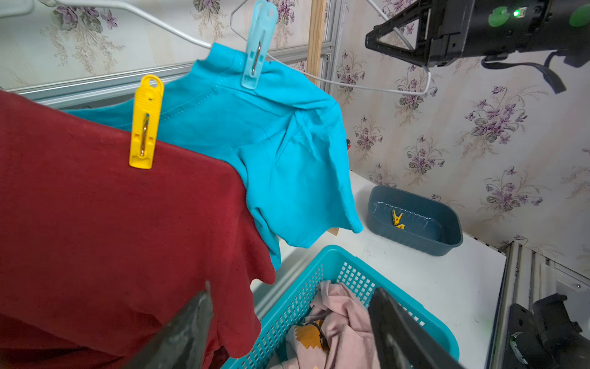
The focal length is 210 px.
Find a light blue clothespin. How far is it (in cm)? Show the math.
Pixel: (265, 16)
Edge pixels: (247, 42), (269, 47)
Size in the image = √((269 - 247)² + (47 - 42)²) = 23 px
Real size ≈ 1.6 cm
Distance = focal length · real size / size in the image = 210 · 1.6 / 23 = 14.6 cm
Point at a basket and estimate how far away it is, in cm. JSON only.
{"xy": [335, 265], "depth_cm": 46.0}
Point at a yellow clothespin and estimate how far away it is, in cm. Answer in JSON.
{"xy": [148, 95], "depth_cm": 12.2}
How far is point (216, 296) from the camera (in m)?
0.212
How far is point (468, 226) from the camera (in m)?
0.694
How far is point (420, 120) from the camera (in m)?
0.671
